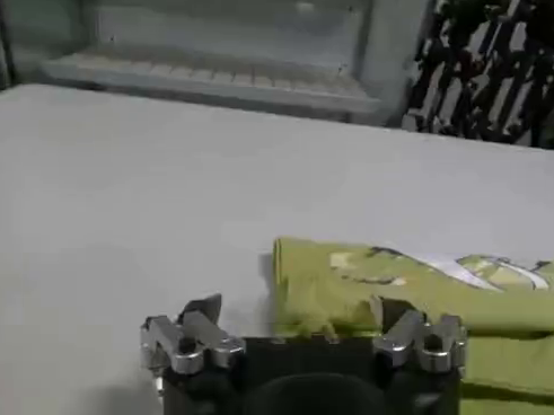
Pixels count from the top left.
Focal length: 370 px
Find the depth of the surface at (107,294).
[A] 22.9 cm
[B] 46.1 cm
A
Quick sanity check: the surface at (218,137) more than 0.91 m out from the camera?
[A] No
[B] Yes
A
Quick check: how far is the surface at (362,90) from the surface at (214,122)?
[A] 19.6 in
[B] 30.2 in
B
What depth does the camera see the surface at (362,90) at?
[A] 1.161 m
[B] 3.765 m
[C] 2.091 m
A
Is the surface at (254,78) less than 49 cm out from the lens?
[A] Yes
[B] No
B
